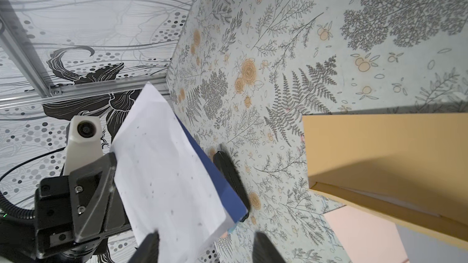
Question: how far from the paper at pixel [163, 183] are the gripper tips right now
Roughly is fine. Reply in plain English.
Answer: I estimate 7 cm.

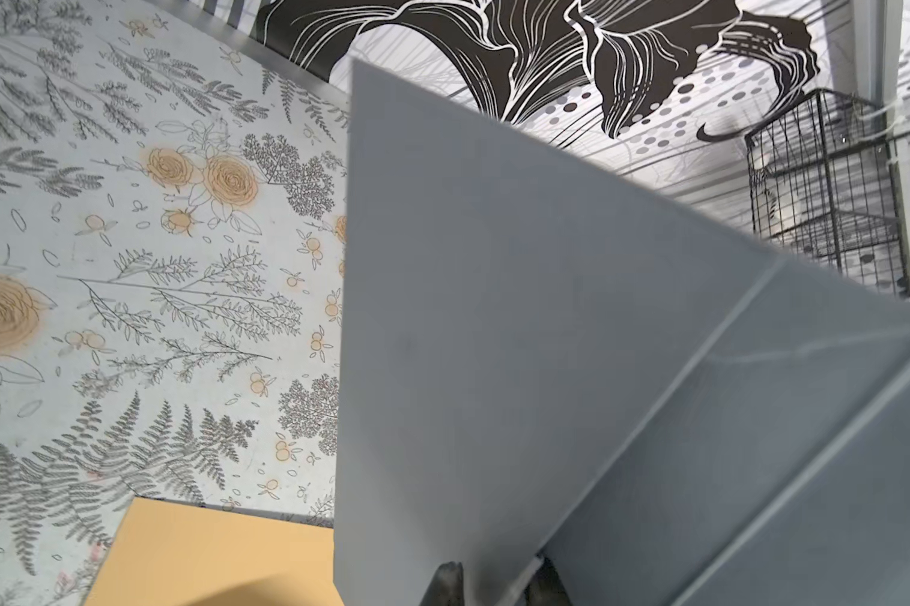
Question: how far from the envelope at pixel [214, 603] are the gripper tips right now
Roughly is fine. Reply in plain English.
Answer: I estimate 33 cm.

